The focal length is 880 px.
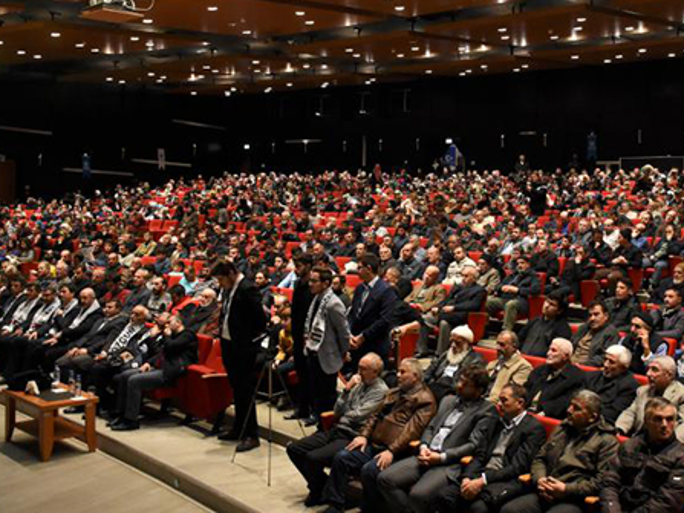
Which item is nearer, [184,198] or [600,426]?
[600,426]

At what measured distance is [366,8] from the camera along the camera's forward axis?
1670 cm

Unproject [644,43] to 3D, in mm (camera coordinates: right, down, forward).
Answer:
(6792, -4778, 19233)

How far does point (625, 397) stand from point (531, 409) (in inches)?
25.2

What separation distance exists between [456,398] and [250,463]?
1824 mm

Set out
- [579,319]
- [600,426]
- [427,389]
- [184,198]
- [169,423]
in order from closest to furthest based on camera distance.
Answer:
[600,426], [427,389], [169,423], [579,319], [184,198]

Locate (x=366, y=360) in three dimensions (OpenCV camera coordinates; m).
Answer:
(0.16, 0.67, 5.63)

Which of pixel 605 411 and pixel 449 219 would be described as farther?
pixel 449 219

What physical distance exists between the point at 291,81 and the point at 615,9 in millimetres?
13034

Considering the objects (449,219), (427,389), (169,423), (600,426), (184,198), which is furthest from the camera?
(184,198)

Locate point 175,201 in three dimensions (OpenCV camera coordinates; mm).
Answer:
(-4122, -1368, 22169)

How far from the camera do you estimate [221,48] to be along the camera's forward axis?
68.1ft

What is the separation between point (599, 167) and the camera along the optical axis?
78.7 ft

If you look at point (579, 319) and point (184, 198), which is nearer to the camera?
point (579, 319)

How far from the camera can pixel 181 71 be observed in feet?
81.1

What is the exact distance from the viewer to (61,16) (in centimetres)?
1685

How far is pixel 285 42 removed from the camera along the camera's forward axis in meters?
20.3

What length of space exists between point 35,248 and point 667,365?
14036 mm

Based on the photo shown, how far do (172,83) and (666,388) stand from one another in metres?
25.0

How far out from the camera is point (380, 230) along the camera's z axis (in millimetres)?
13550

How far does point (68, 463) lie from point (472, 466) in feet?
11.8

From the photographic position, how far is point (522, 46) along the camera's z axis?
2080 cm

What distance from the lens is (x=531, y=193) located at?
15656 millimetres
